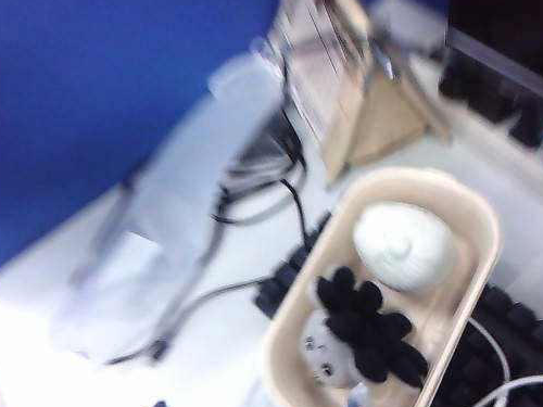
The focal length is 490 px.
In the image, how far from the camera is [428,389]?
11.06 inches

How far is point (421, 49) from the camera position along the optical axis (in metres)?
0.530

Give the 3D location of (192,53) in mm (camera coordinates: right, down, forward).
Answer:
(-81, -155, 520)

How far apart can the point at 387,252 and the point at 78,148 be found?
1.107ft

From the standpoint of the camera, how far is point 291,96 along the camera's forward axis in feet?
1.661

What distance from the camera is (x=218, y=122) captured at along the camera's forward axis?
0.494m

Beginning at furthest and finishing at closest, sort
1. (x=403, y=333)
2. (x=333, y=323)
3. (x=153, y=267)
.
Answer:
(x=153, y=267), (x=403, y=333), (x=333, y=323)

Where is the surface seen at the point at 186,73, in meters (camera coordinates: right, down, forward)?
(-0.089, -0.137, 0.529)

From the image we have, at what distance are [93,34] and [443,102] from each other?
0.327m

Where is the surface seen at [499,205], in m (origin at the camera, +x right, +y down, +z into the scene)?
(0.201, 0.002, 0.426)

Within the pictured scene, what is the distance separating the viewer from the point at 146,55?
0.493m

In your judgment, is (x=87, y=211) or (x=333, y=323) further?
(x=87, y=211)

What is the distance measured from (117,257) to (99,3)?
225 millimetres

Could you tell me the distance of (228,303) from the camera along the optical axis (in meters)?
0.447

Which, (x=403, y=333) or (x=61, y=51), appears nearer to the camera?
(x=403, y=333)

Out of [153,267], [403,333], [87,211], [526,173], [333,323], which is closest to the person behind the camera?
[333,323]

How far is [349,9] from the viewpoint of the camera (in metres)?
0.393

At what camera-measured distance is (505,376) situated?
0.310 meters

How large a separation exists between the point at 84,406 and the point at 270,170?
0.896 ft

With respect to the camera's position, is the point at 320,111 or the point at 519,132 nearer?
the point at 519,132

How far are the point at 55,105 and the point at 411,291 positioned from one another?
1.174 ft

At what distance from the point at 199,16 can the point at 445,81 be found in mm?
250

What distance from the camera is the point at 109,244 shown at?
49.2 cm
